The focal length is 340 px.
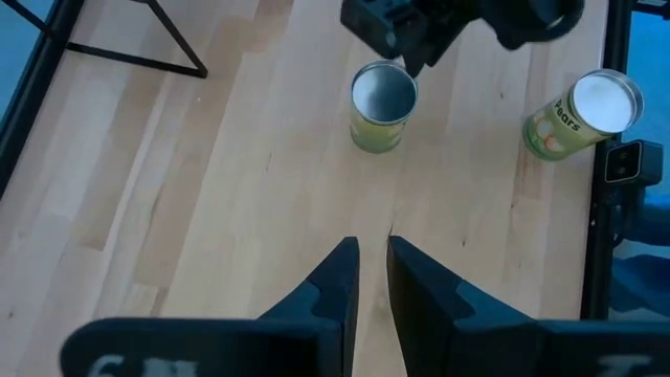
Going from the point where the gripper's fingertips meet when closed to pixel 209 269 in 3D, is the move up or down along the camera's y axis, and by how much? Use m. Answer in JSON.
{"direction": "down", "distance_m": 0.073}

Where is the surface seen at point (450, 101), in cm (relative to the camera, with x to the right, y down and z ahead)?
(14.6, -11.8, 43.8)

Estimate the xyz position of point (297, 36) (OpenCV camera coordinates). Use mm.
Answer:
(-55, -212, 459)

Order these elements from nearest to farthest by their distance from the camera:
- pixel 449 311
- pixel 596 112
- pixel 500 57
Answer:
pixel 449 311, pixel 596 112, pixel 500 57

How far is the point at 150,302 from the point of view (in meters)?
0.394

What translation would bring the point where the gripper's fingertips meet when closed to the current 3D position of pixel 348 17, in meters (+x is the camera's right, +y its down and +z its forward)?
(-0.003, -0.141, 0.126)

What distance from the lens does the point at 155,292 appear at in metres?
0.396

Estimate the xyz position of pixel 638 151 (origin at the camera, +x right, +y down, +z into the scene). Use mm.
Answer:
(331, -45, 369)

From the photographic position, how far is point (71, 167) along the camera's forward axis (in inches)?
16.76

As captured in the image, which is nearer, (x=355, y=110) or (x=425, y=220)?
(x=355, y=110)

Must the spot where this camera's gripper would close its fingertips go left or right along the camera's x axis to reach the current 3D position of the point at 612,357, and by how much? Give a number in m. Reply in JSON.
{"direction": "right", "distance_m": 0.019}

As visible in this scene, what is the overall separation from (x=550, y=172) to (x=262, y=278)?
376mm

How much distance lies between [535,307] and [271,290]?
307 mm

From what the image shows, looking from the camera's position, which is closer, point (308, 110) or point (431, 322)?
point (431, 322)

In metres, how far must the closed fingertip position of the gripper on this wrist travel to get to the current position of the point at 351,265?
0.028

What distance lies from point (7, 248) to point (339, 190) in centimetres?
40.8

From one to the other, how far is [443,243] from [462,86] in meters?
0.207

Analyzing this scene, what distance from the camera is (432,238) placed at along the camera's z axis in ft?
1.328

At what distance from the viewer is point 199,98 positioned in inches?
17.43

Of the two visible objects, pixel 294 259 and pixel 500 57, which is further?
pixel 500 57

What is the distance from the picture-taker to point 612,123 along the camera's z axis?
331 millimetres

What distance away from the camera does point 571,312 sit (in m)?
0.387

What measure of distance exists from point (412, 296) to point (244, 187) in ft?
1.209

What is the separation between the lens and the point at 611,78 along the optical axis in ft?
1.115

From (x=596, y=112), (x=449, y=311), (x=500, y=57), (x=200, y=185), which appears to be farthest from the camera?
(x=500, y=57)

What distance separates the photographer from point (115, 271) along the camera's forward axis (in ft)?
1.315

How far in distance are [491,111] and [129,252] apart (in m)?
0.484
